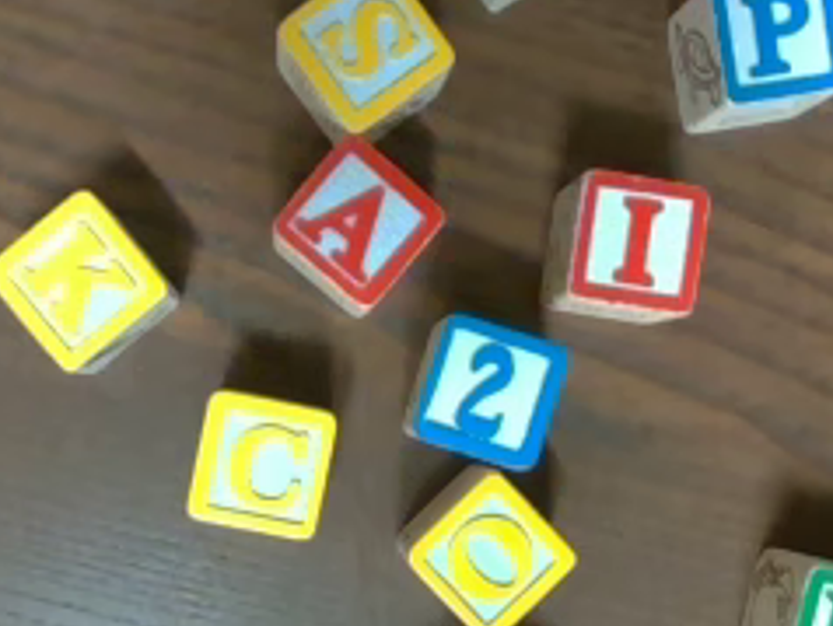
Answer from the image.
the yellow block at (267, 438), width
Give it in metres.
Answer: 0.029 m
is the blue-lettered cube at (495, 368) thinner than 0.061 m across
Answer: yes
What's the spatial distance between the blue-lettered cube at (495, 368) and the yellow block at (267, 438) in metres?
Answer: 0.054 m
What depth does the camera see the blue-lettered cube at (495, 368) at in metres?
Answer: 0.259 m
